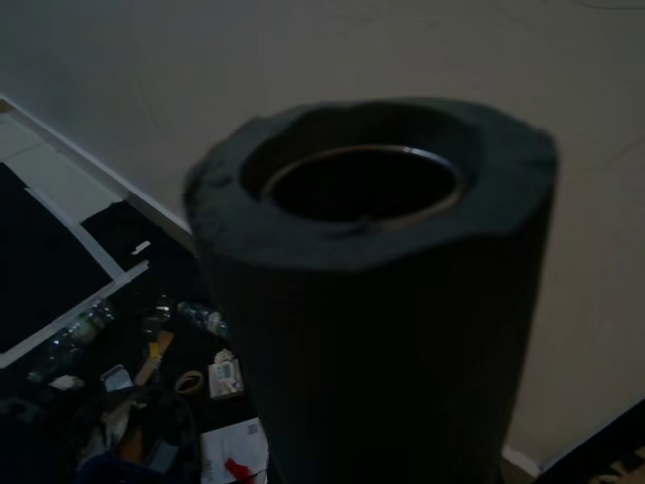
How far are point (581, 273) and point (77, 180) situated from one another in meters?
1.381

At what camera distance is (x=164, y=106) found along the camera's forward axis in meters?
0.722

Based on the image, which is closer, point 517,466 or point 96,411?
point 517,466

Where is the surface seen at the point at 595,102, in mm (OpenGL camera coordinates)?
(192, 94, -288)

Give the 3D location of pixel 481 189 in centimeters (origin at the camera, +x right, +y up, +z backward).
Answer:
(3.6, 1.1, -9.4)

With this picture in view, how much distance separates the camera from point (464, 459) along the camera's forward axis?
9.0 cm

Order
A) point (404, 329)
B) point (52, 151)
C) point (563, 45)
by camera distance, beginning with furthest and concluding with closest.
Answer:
point (52, 151) → point (563, 45) → point (404, 329)

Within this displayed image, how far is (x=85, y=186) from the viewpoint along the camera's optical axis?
127.2 cm

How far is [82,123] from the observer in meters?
1.097

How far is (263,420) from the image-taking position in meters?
0.091

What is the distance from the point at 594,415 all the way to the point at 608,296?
0.191 meters

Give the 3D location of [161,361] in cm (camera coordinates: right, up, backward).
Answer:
(-33.2, -25.8, -84.3)

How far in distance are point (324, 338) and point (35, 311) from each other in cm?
110.4

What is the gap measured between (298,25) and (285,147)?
0.369 meters

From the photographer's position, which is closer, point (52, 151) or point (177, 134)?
point (177, 134)

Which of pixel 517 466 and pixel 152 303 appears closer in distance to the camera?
pixel 517 466

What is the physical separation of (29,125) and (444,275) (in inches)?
71.88

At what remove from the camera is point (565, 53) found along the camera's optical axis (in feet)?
0.929

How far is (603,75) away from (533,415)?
0.453m

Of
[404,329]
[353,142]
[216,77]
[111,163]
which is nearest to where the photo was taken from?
[404,329]

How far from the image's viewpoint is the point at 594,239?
34.8cm

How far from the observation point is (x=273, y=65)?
47.8cm

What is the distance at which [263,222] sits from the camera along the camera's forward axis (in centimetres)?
7.1
